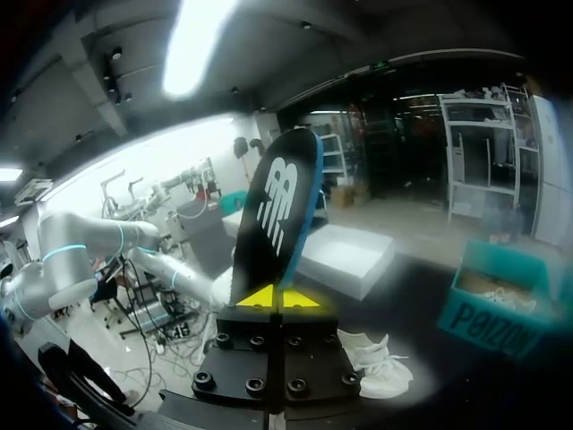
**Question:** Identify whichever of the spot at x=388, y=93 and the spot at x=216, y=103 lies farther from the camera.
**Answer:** spot at x=216, y=103

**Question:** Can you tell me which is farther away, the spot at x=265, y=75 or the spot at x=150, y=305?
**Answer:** spot at x=265, y=75

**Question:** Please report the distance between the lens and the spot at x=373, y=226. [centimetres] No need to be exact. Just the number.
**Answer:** 249

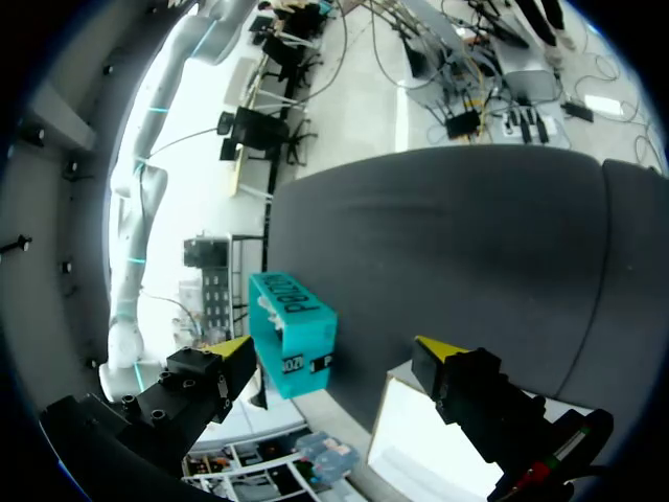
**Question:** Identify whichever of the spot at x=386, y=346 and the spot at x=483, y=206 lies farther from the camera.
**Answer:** spot at x=386, y=346

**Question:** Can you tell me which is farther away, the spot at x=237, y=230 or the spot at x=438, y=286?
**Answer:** spot at x=237, y=230

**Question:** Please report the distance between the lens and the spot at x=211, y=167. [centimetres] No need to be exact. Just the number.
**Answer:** 261

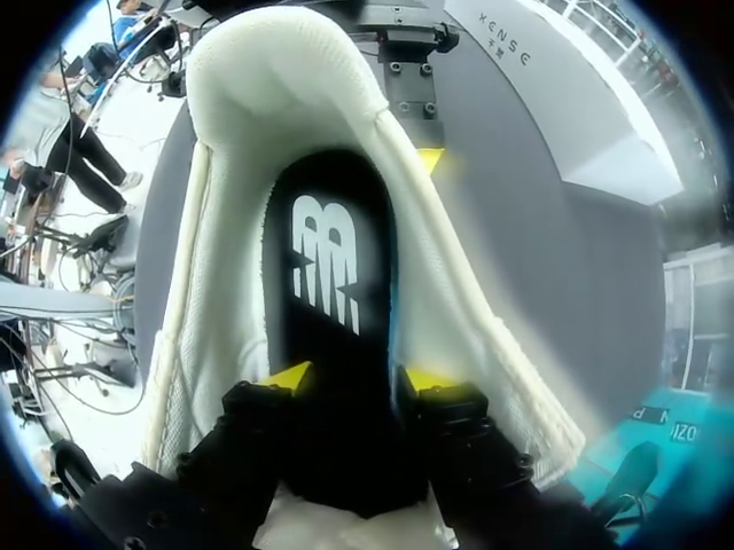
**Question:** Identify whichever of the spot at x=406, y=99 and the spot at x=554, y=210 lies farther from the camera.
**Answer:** spot at x=554, y=210

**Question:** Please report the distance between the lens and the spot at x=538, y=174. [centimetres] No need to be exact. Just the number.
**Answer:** 15

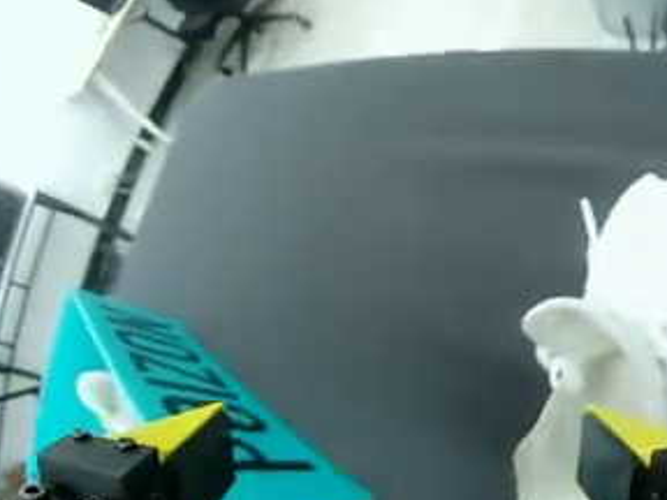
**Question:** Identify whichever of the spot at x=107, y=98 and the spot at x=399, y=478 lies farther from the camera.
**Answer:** spot at x=107, y=98

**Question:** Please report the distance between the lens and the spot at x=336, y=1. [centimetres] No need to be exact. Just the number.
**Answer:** 212

